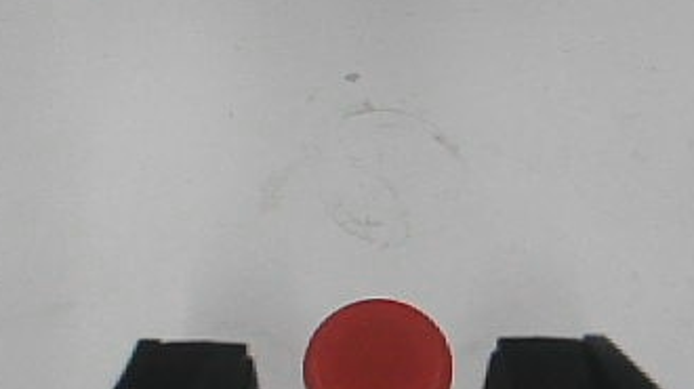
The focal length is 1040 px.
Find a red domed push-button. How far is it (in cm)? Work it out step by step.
Pixel: (379, 358)
Edge pixels: (303, 370), (451, 370)
Span in the image = 451 - 303 = 148 px
True span ≈ 3.8 cm
Depth = focal length × true span / span in the image = 1040 × 3.8 / 148 = 26.7 cm
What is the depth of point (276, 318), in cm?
36.4
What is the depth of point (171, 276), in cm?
37.4
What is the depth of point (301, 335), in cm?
35.9
